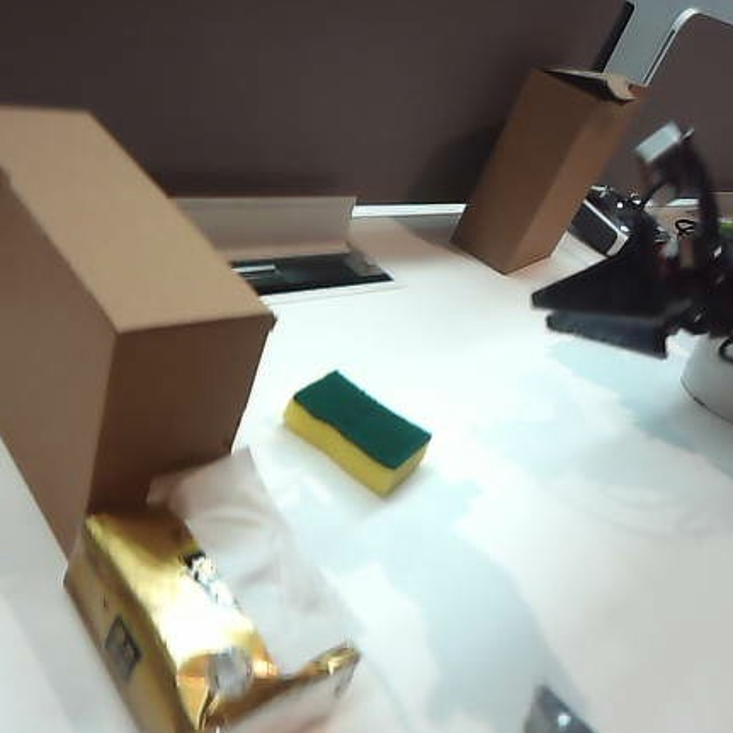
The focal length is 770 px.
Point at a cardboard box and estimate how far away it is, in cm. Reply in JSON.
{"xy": [106, 335], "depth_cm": 35.6}
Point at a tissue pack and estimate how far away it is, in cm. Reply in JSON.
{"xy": [211, 701], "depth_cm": 35.3}
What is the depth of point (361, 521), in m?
0.564
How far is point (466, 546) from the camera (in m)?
0.580
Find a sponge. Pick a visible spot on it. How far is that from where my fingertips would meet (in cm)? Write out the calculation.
Where the fingertips would meet: pixel (224, 714), depth ≈ 9.5 cm
Sponge: pixel (366, 437), depth ≈ 59.9 cm
Forward = object depth − fingertip depth = 59.9 − 9.5 = 50.4 cm
Right of the fingertips ≈ 6.1 cm
Down from the fingertips ≈ -1.2 cm
Straight-line distance = √(forward² + right² + down²) = √(50.4² + 6.1² + (-1.2)²) = 50.8 cm
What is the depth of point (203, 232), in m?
0.805
